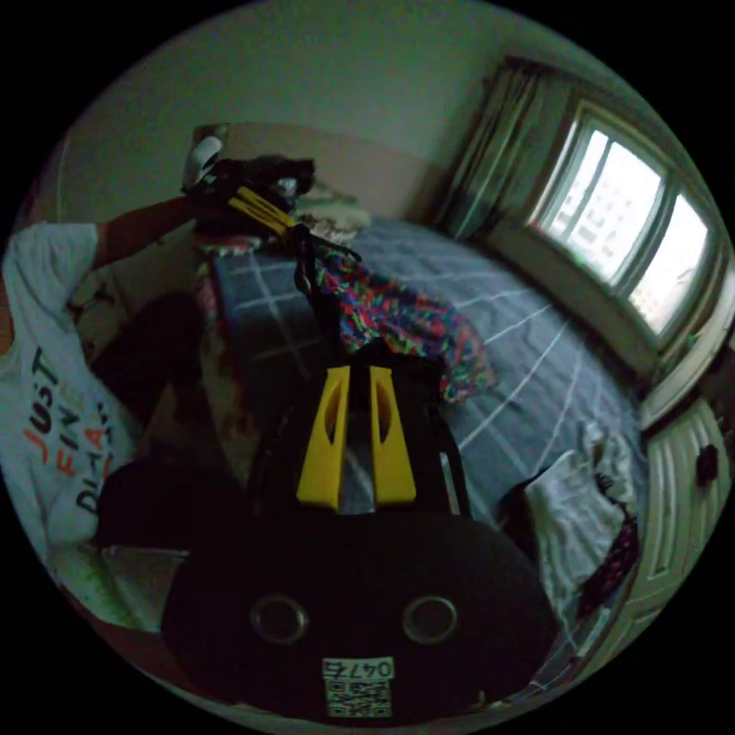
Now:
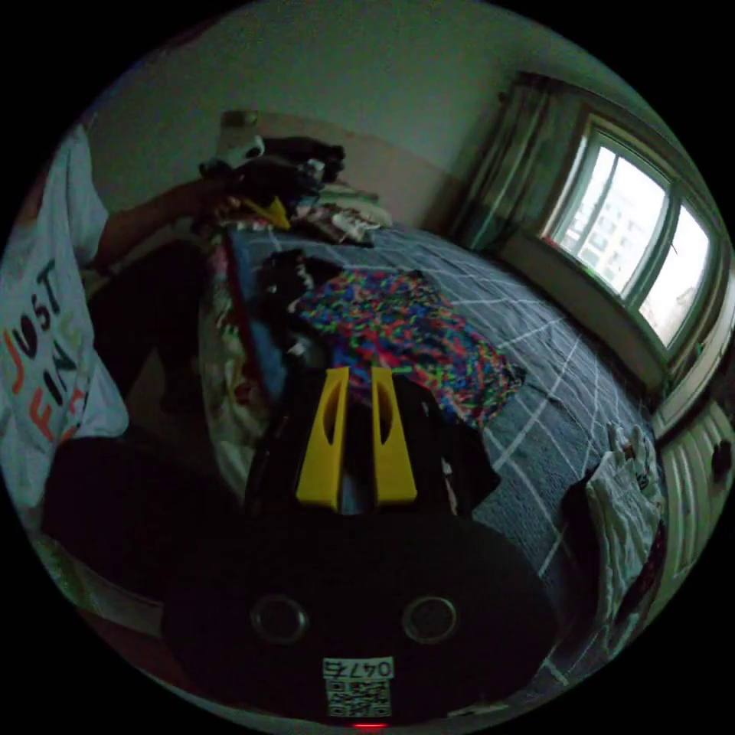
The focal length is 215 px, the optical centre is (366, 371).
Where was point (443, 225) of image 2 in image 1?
[426, 216]
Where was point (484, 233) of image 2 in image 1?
[468, 223]
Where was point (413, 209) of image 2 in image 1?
[395, 201]
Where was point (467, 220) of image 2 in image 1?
[450, 209]
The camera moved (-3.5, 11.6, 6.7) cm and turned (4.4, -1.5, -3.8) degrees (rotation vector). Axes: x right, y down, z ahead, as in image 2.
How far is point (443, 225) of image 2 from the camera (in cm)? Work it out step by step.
In image 1: (426, 216)
Lens distortion: too large to triangulate
Depth by eye ≈ 207.0 cm
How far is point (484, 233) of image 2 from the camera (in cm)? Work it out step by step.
In image 1: (468, 223)
Lens distortion: too large to triangulate
Depth by eye ≈ 180.8 cm
